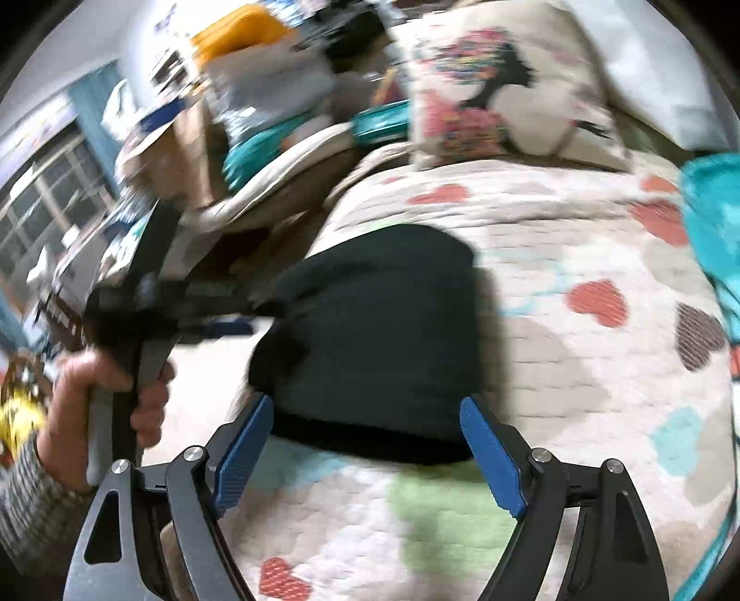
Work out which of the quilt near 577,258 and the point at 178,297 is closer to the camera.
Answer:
The point at 178,297.
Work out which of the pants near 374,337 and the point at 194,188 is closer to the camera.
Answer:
The pants near 374,337.
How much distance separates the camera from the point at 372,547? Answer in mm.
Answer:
About 140 mm.
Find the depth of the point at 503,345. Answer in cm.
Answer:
About 20.7 cm.
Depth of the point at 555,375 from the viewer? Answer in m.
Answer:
About 0.173 m.
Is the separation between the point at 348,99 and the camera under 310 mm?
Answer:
Nope.
